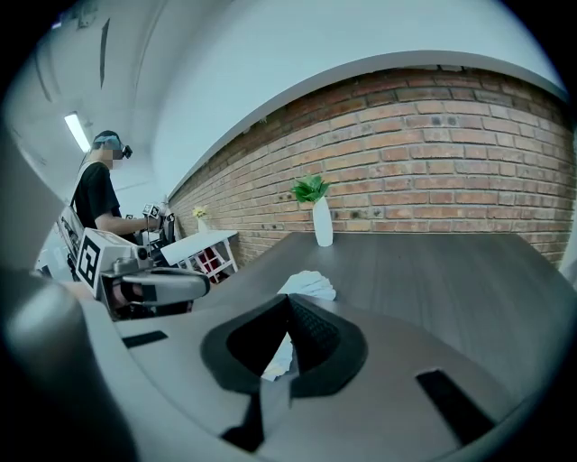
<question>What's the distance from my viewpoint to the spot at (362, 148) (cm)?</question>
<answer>About 47.4cm</answer>
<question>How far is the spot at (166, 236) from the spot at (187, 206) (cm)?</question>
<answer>About 129.3cm</answer>
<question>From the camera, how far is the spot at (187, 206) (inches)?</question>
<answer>About 70.0in</answer>
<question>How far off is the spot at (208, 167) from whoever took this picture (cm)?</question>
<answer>About 112.8cm</answer>
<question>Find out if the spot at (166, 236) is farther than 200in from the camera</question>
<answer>No</answer>
